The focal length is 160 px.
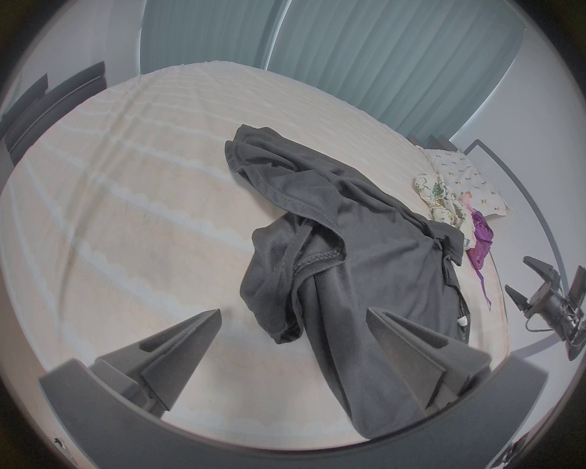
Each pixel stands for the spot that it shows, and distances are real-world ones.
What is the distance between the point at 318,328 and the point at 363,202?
7.65 inches

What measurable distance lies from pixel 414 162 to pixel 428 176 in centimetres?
29.3

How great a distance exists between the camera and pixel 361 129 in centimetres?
52.5

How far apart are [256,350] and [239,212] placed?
13.2 cm

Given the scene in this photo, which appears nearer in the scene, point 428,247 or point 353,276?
point 353,276

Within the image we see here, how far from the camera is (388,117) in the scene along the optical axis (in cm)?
107.7

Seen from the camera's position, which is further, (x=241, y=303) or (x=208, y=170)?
(x=208, y=170)

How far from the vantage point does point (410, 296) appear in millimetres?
183

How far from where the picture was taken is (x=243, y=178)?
0.189 m

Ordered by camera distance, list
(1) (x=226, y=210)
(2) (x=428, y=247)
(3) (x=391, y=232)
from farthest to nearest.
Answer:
1. (2) (x=428, y=247)
2. (3) (x=391, y=232)
3. (1) (x=226, y=210)

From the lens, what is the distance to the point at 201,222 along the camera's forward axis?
5.69 inches

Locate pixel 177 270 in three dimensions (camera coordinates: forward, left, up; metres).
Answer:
(0.115, 0.098, -0.031)

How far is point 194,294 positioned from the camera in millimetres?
112

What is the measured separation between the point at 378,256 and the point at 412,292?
0.271ft

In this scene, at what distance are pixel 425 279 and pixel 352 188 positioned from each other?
198 millimetres

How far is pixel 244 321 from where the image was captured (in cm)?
11.5

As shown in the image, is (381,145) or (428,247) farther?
(381,145)

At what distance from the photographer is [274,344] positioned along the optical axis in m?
0.112

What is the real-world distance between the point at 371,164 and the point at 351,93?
3.973 ft

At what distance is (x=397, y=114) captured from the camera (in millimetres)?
1033

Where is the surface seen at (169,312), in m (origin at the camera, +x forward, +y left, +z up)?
(0.097, 0.097, -0.061)

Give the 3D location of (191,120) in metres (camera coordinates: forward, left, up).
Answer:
(0.223, 0.189, 0.213)

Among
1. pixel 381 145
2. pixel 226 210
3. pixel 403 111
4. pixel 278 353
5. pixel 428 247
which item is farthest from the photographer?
pixel 403 111
